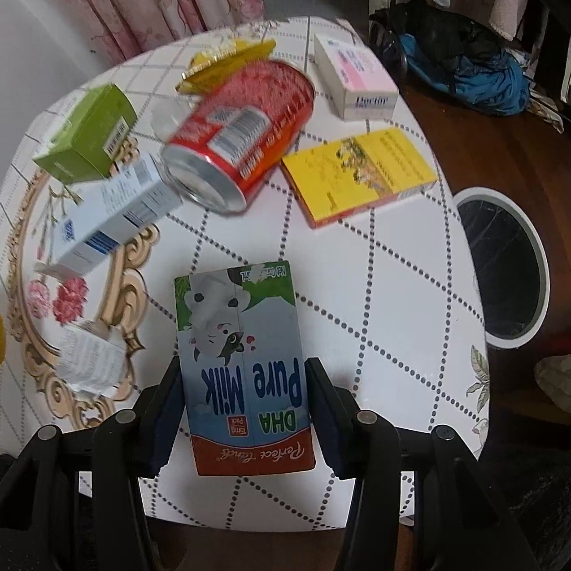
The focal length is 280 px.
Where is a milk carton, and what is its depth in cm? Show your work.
Pixel: (238, 331)
Opposite edges: (183, 380), (303, 364)
Size in pixels = √((303 - 183)² + (380 - 364)²) = 121 px
True size ≈ 4.6 cm
Distance = focal length × true size / size in pixels = 280 × 4.6 / 121 = 10.6 cm
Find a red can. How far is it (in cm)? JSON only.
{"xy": [243, 126], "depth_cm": 12.8}
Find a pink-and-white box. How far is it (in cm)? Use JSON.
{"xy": [363, 89], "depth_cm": 14.7}
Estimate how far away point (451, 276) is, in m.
0.141
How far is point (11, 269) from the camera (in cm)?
23.4
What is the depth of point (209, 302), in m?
0.108
